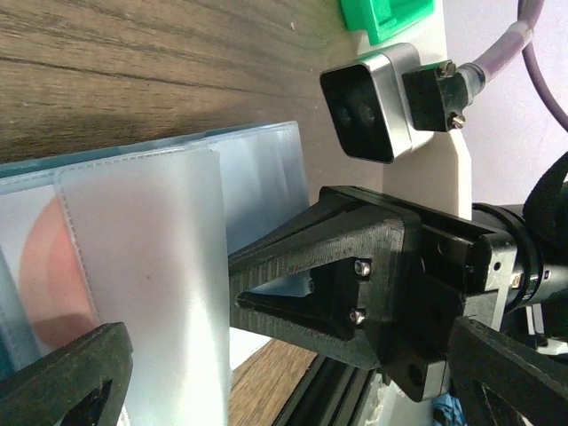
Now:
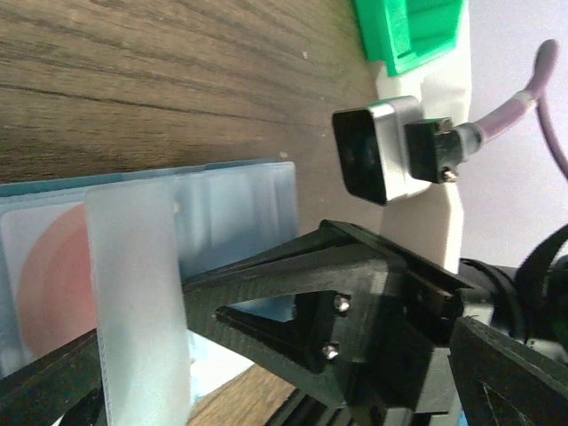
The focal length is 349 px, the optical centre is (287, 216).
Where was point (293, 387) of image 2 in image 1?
[313, 356]
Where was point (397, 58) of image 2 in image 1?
[378, 25]
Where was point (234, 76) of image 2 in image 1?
[231, 48]
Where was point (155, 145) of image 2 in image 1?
[167, 121]
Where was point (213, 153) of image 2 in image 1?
[220, 127]
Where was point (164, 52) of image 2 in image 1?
[165, 24]
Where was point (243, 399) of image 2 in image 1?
[271, 371]
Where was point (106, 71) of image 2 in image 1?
[112, 44]
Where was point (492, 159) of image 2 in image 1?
[469, 124]
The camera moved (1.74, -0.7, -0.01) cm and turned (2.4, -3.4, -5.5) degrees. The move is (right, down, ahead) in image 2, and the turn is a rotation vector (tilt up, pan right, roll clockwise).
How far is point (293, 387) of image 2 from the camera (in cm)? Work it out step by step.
Match in image 1: (313, 356)
Lens distortion: small
With the camera's turn undone = (313, 356) rotated by (-2.4, 3.4, 5.5) degrees = (320, 377)
Disparity in x = 320 - 293 = 27 px
Pixels from centre = 320 - 287 = 33 px
Depth = (focal length * move right - pixels from centre * move ahead) / disparity = (349 * 1.74 - 33 * (-0.01)) / 27 = (607.26 - (-0.33)) / 27 = 607.59 / 27 = 22.5 cm
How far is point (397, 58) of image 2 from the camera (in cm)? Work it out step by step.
Match in image 1: (378, 25)
Lens distortion: small
With the camera's turn undone = (378, 25) rotated by (-2.4, 3.4, 5.5) degrees = (416, 51)
Disparity in x = 416 - 397 = 19 px
Pixels from centre = 416 - 287 = 129 px
Depth = (focal length * move right - pixels from centre * move ahead) / disparity = (349 * 1.74 - 129 * (-0.01)) / 19 = (607.26 - (-1.29)) / 19 = 608.55 / 19 = 32.0 cm
